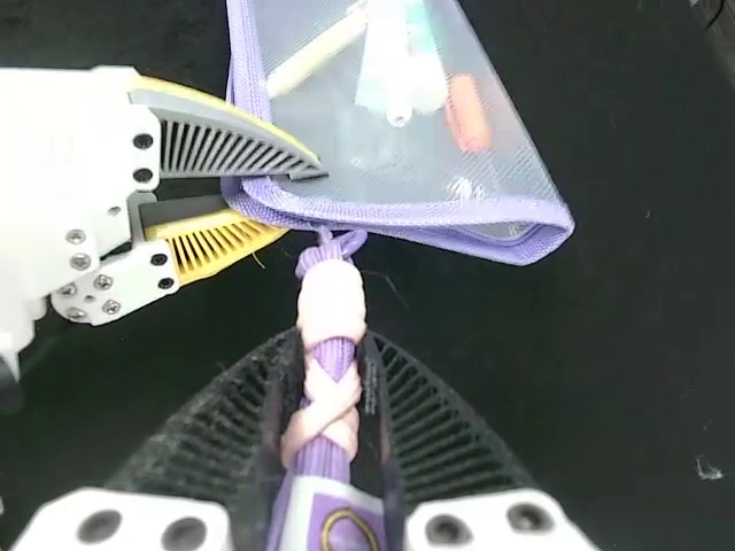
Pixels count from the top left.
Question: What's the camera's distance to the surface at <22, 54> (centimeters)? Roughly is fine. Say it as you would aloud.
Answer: Twenty-eight centimetres

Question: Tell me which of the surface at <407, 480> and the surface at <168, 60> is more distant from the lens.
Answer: The surface at <168, 60>

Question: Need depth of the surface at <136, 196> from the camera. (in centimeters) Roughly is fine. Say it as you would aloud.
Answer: Eighteen centimetres

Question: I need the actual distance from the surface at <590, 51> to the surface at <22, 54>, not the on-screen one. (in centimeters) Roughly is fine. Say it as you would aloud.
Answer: Thirty-five centimetres

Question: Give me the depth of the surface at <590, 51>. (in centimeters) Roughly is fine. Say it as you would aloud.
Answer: Thirty-six centimetres

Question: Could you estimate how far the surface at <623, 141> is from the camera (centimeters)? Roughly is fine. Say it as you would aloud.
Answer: Thirty-six centimetres

